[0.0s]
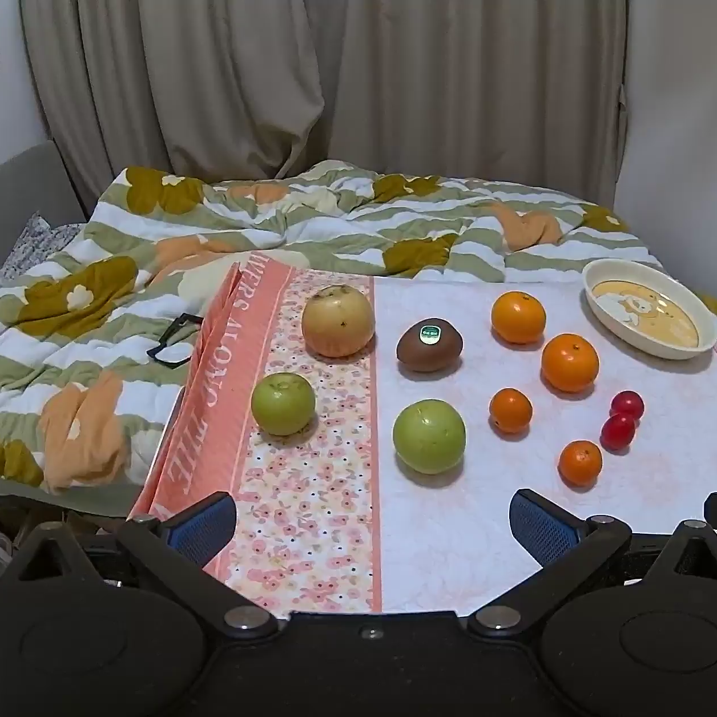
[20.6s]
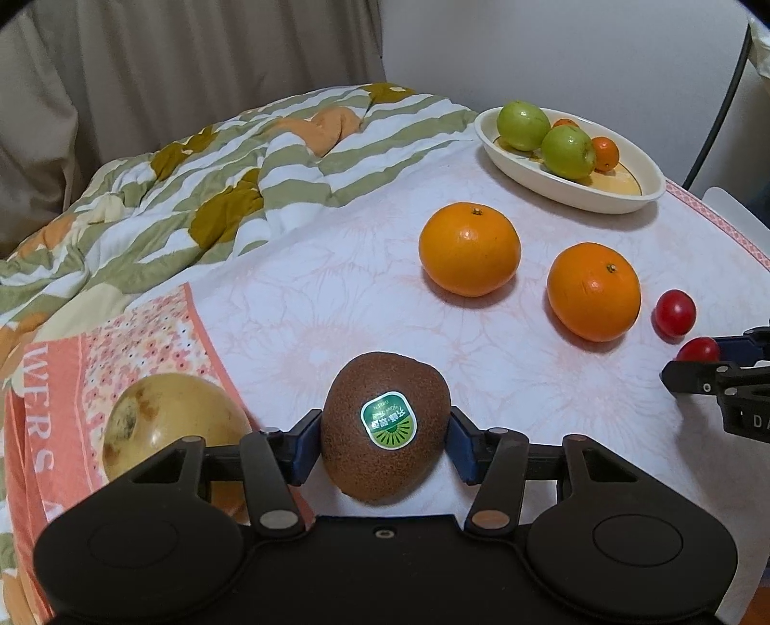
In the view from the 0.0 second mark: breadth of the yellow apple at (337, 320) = 7.2 cm.
